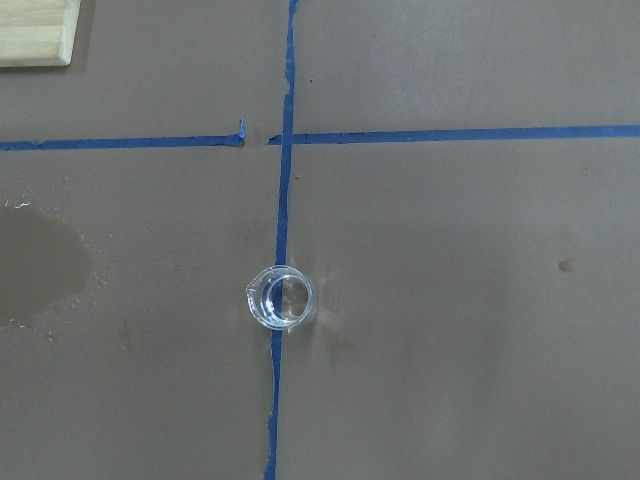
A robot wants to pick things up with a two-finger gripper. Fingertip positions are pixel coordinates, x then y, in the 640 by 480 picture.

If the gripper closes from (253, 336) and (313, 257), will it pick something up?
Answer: Yes

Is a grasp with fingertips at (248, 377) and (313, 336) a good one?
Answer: No

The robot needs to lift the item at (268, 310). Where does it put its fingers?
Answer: [[280, 341], [286, 254]]

